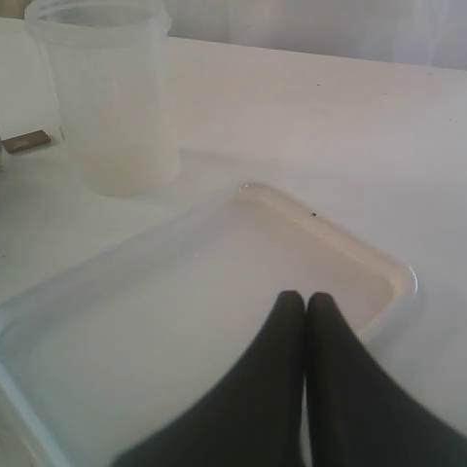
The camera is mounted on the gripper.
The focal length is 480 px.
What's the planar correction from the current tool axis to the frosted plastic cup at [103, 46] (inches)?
4.8 inches to the left, 2.6 inches up
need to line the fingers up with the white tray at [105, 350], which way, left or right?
left
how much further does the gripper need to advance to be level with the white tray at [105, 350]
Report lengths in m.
0.123 metres
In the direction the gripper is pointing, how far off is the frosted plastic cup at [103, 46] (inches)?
8.6 inches
